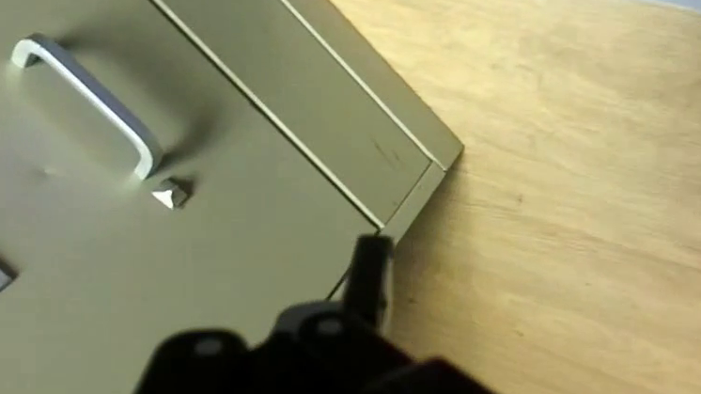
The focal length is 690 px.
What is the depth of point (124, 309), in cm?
36.9
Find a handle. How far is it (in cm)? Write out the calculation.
Position in the image: (36, 48)
Edges: (22, 40), (157, 164)
Size in pixels = √((157 − 22)² + (164 − 40)²) = 183 px
True size ≈ 9.7 cm
Distance from the camera = focal length × true size ÷ size in pixels = 690 × 9.7 ÷ 183 = 36.6 cm
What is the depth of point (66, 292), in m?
0.355
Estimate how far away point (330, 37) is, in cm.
54.2
